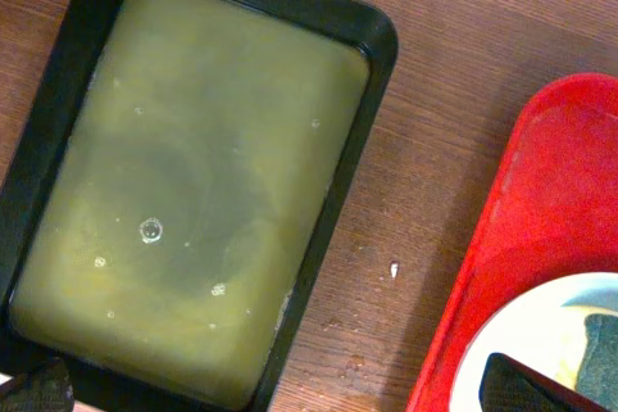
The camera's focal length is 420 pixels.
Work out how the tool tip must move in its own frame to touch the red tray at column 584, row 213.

right: 204 millimetres, down: 38 millimetres, forward: 183 millimetres

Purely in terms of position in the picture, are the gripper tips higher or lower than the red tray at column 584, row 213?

lower

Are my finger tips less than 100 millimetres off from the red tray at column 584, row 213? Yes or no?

no

